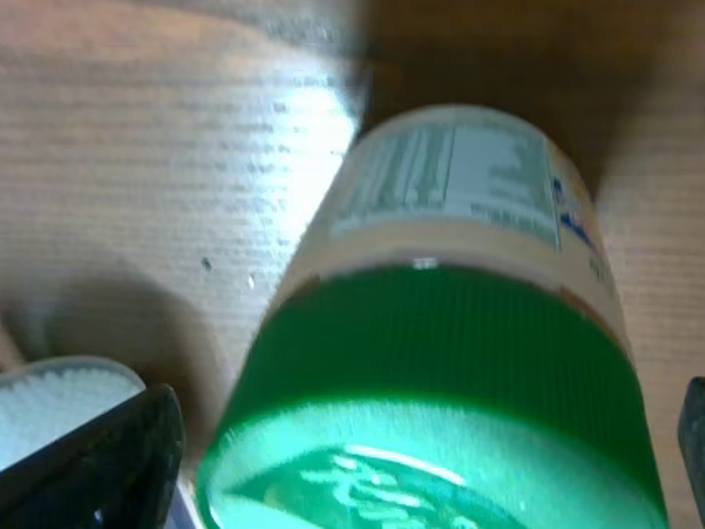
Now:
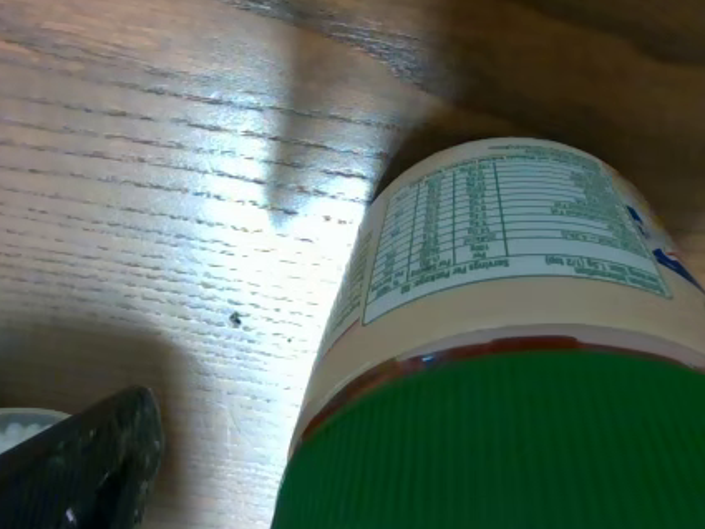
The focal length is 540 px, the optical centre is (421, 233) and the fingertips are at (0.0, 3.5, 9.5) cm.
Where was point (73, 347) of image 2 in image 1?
[95, 301]
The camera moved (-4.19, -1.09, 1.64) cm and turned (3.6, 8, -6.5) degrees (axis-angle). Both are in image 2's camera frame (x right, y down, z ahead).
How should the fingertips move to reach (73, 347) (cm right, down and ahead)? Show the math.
In image 1: (95, 301)
Lens distortion: small
Corrected for the turn = (95, 301) rotated by (-3.6, -8, 6.5) degrees = (-30, 298)
Parallax in x = -30 − 73 = -103 px
Pixels from centre = -30 − 421 = -451 px
Depth = (focal length × move right − pixels from centre × move ahead) / parallax = (540 × (-4.19) − (-451) × 1.64) / (-103) = (-2262.6 − (-739.64)) / (-103) = -1522.96 / (-103) = 14.8 cm
Right of the camera = (x − centre x) × depth / focal length = (73 − 421) × 14.8 / 540 = -9.5 cm
Down from the camera = (y − centre y) × depth / focal length = (347 − 233) × 14.8 / 540 = 3.1 cm
From the fingertips = (right, down, depth) − fingertips = (-9.5, 3.1, 14.8) − (0.0, 3.5, 9.5) = (-9.5, -0.4, 5.3) cm
Between the fingers? no
